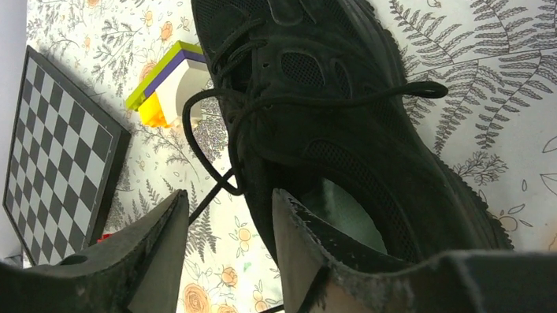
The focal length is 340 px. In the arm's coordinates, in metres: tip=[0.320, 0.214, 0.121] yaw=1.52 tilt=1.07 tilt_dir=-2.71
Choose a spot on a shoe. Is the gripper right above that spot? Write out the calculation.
Shoe: at (306, 68)
Spot straight below the gripper: (252, 193)
Error right in the picture: about 0.018 m
Error up in the picture: about 0.060 m
Picture right, in the arm's axes = (cos(yaw), sin(yaw)) = (cos(1.52), sin(1.52)) = (0.051, 0.999)
Picture up, in the arm's axes = (-sin(yaw), cos(yaw)) = (-0.999, 0.051)
Move = error right * picture right + error up * picture up = 0.018 * (0.051, 0.999) + 0.060 * (-0.999, 0.051) = (-0.059, 0.021) m
Target = tip + move = (0.320, 0.214) + (-0.059, 0.021) = (0.261, 0.235) m
Length of the move = sqrt((-0.059)^2 + 0.021^2) = 0.063 m
Lined up (within 0.02 m)? 0.063 >= 0.02, so no
